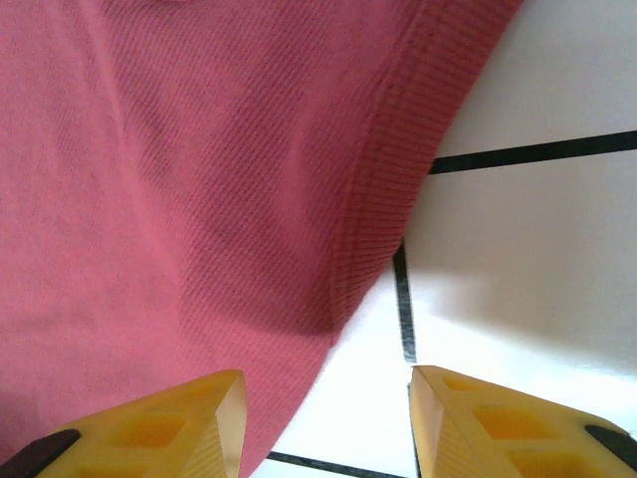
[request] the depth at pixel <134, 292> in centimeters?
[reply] 15.9 cm.
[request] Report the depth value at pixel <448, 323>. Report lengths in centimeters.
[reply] 11.0 cm.
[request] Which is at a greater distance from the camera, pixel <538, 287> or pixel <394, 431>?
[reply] Pixel <394, 431>.
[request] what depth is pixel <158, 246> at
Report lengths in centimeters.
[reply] 14.3 cm.
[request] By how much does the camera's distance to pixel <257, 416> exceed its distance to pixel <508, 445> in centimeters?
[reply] 8.1 cm.
